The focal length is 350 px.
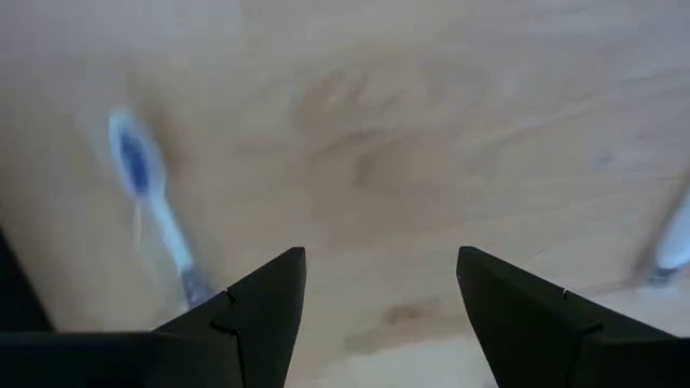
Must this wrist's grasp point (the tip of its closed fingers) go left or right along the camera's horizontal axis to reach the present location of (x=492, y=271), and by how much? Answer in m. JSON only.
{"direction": "right", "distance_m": 0.026}

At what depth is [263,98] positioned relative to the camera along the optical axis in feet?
0.436

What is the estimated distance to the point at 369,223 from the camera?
151mm

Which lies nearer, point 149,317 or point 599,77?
point 599,77

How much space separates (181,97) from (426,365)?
0.549ft

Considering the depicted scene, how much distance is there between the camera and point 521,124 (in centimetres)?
14.0

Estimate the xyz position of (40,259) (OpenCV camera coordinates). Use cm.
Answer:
(-13.3, 2.7, 15.0)

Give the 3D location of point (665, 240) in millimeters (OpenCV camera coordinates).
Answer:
(146, 20, 159)

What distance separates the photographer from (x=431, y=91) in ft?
0.441

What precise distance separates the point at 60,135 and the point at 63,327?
0.297ft

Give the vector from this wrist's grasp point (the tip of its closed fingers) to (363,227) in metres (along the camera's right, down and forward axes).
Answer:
(-0.003, -0.006, 0.042)

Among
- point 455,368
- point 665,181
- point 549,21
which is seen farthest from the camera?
point 455,368

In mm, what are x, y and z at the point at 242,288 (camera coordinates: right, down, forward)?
(-23, 20, 76)

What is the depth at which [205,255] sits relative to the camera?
153 mm

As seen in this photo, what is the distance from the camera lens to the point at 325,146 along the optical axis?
0.140 m

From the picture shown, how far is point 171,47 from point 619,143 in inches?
7.11

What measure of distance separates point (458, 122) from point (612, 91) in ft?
0.203

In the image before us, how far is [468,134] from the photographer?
0.140 metres

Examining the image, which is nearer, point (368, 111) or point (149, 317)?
point (368, 111)

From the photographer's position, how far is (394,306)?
165 mm

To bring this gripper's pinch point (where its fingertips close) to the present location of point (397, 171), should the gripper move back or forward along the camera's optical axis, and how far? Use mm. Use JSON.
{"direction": "forward", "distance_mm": 35}

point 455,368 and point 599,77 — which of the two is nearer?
point 599,77

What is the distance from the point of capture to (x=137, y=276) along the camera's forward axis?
0.507ft

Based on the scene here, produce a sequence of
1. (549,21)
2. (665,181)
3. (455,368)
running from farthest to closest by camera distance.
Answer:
(455,368) → (665,181) → (549,21)

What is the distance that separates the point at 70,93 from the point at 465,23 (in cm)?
14.9

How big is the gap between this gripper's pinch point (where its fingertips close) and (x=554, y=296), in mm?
50
